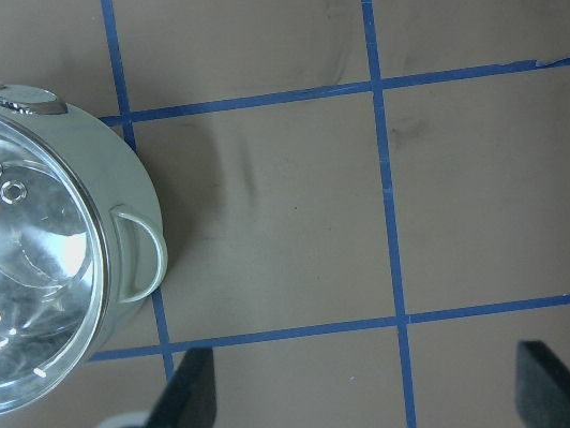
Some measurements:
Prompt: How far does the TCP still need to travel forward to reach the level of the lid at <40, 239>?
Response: 27.9 centimetres

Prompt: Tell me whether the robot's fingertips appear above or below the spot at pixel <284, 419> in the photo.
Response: above

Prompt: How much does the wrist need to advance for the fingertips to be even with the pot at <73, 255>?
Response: 27.6 centimetres

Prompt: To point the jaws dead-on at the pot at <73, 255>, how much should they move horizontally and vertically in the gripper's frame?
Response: left 23.6 centimetres, down 4.3 centimetres

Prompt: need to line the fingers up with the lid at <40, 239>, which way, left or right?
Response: left

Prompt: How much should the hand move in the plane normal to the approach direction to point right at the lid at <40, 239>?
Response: left 26.6 centimetres, down 2.9 centimetres

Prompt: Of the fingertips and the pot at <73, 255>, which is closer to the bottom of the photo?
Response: the fingertips

